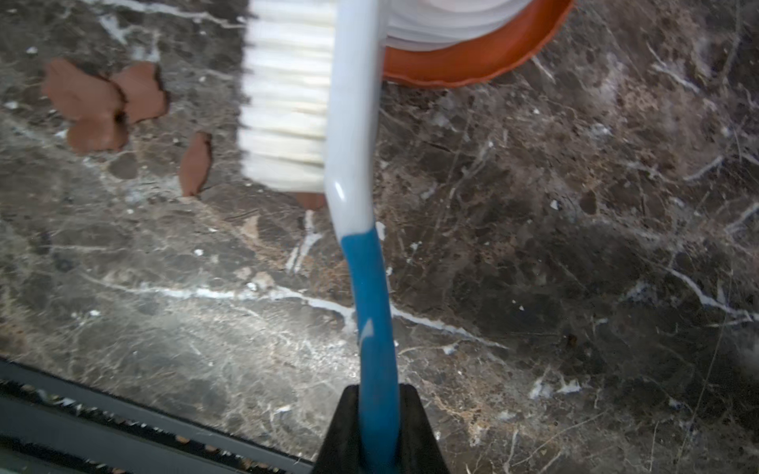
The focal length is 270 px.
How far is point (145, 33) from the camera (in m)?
0.168
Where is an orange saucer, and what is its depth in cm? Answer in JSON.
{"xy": [472, 65], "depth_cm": 18.7}
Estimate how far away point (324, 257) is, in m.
0.183
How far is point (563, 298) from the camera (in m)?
0.206
